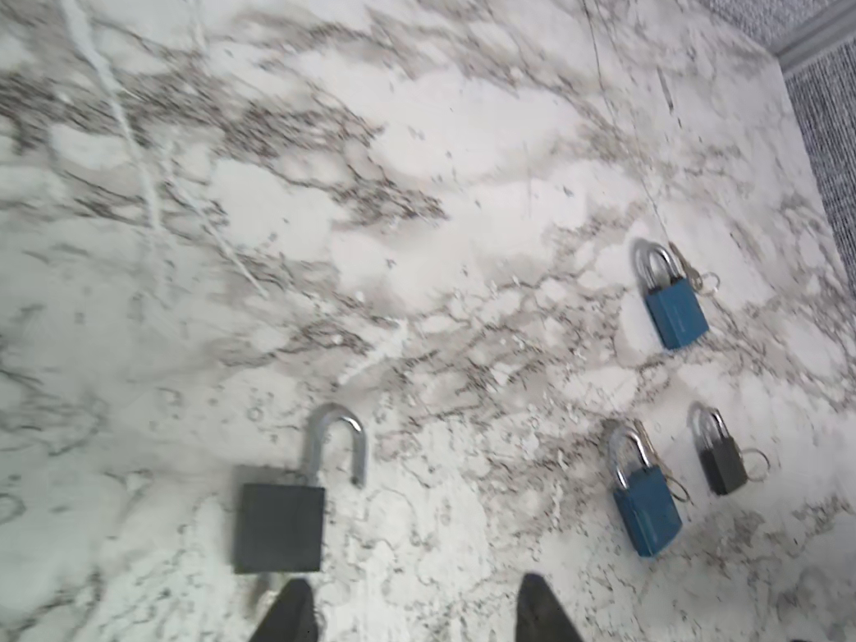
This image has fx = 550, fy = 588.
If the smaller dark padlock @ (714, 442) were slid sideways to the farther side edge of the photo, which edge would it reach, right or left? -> left
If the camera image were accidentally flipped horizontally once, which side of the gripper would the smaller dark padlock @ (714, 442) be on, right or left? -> left
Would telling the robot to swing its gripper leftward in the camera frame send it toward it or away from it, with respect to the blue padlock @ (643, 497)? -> away from it
